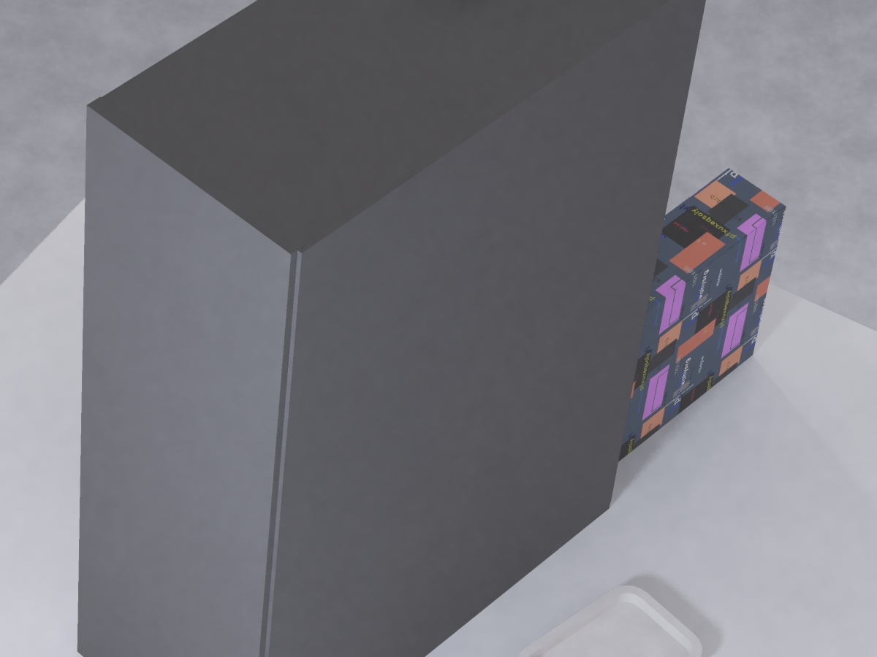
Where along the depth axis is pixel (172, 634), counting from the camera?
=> 2.44 m.
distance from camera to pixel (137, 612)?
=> 2.46 m.
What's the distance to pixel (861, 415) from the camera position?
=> 2.80 m.
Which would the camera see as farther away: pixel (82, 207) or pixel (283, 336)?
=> Pixel (82, 207).
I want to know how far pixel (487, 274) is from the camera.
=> 2.30 m.
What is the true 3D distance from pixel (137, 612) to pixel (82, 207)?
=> 0.53 m.
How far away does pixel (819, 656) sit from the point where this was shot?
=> 2.62 m.
